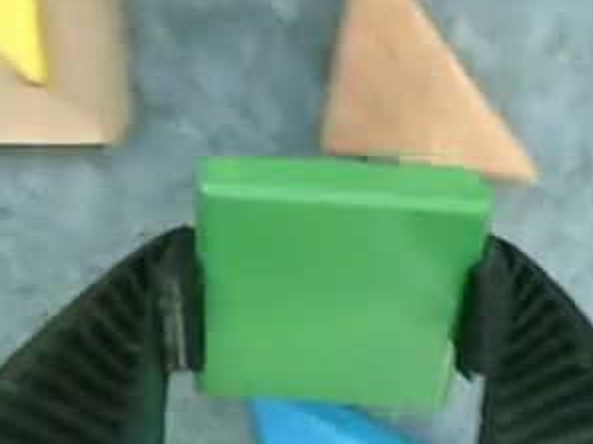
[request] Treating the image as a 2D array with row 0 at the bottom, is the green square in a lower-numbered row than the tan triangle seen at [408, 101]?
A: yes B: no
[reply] A
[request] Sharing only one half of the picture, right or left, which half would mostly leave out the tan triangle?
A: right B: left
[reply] B
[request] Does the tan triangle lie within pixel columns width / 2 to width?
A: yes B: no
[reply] A
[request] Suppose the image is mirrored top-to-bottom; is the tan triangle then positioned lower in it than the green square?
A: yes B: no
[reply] A
